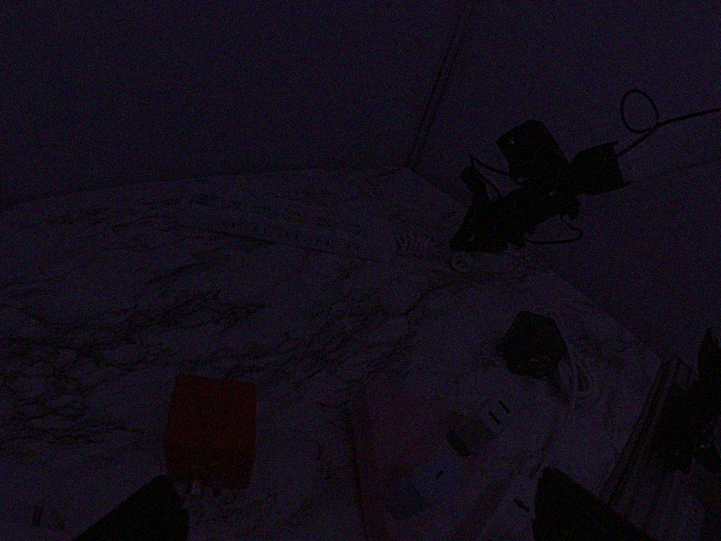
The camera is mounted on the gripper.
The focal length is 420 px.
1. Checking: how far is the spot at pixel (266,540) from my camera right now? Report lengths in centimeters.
24.6 centimeters, roughly.
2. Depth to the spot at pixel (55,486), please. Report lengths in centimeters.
21.8 centimeters or so.
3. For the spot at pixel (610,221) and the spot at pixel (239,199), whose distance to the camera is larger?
The spot at pixel (610,221).
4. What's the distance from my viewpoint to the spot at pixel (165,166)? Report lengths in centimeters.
Depth: 61.0 centimeters.
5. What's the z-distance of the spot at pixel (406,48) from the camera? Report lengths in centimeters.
It's 78.6 centimeters away.
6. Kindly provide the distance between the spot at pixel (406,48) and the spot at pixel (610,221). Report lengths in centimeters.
Just about 52.8 centimeters.
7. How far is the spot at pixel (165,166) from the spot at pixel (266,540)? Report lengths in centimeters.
About 56.3 centimeters, straight-line.
